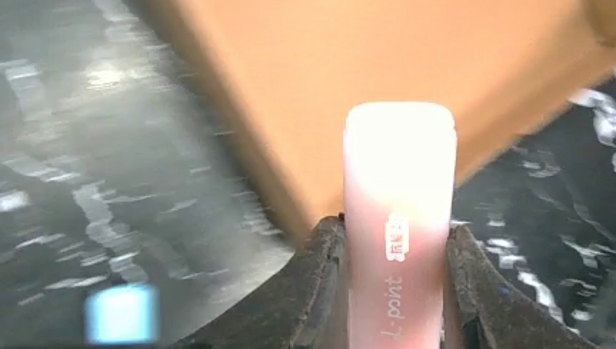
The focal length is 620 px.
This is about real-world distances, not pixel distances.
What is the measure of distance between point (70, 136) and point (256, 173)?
8.5 cm

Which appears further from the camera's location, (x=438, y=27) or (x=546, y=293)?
(x=546, y=293)

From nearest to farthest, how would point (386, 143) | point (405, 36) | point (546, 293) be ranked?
point (386, 143) → point (405, 36) → point (546, 293)

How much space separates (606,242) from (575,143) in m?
0.07

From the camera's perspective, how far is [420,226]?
0.14 m

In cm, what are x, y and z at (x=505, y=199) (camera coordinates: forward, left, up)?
(36.8, -12.2, -1.5)

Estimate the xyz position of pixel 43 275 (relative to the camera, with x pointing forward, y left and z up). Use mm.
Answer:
(292, 114, -44)

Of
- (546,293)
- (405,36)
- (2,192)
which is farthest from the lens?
(546,293)

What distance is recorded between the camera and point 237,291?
318 millimetres

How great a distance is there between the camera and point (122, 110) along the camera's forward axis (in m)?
0.30

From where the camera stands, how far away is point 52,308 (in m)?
0.29

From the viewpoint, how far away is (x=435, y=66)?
35.0 centimetres

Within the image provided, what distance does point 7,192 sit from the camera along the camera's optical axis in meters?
0.29

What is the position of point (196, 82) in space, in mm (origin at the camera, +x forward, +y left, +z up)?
(311, 52, 45)

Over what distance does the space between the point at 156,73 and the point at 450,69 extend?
6.38 inches

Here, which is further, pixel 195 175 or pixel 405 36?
pixel 405 36

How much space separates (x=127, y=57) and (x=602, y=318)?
1.091 ft

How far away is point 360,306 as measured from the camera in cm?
15.0

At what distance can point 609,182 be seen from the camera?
1.294 ft

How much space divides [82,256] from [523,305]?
246mm

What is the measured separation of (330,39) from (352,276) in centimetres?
20.7

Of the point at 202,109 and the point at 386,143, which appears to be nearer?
the point at 386,143

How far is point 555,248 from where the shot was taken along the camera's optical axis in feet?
1.24
